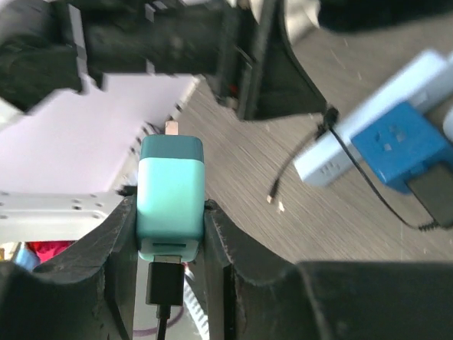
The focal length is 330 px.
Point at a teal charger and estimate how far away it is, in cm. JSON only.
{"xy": [172, 163], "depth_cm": 13.2}
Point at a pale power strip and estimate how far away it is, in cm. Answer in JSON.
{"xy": [429, 80], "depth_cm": 29.7}
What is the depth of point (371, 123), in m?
0.317
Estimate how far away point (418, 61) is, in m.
0.306
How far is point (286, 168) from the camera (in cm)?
45.2
